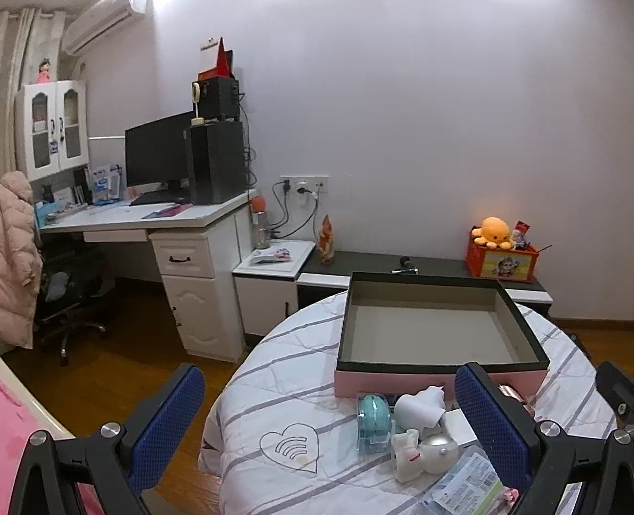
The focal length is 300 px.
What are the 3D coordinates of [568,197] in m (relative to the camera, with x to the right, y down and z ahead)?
(1.330, -0.353, 1.169)

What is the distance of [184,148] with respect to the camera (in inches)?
53.73

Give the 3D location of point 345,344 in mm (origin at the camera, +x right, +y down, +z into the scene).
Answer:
(41, 125, 420)

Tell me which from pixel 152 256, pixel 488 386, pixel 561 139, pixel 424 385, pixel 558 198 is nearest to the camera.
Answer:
pixel 488 386

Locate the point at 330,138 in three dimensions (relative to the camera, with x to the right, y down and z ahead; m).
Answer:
(0.060, -0.577, 1.380)

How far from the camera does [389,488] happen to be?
0.219 m

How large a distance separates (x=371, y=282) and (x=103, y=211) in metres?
1.724

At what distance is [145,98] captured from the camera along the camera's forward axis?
4.870 feet

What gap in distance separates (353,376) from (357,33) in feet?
4.839

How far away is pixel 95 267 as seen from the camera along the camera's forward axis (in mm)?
1525

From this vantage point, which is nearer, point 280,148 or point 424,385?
point 424,385

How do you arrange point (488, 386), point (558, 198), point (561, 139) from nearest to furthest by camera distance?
point (488, 386) → point (561, 139) → point (558, 198)

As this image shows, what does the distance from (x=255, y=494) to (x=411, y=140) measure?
1.425m

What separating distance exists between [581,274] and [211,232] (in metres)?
2.003

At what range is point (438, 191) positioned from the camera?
4.459 feet

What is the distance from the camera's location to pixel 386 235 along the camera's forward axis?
1.497 metres

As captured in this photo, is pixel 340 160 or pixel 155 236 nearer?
pixel 155 236

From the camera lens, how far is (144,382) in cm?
121.3

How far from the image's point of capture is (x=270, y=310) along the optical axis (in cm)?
136.2

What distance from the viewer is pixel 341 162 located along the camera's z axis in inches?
55.68

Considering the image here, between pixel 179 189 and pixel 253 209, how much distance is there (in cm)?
47.1

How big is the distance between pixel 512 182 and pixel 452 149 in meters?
0.360
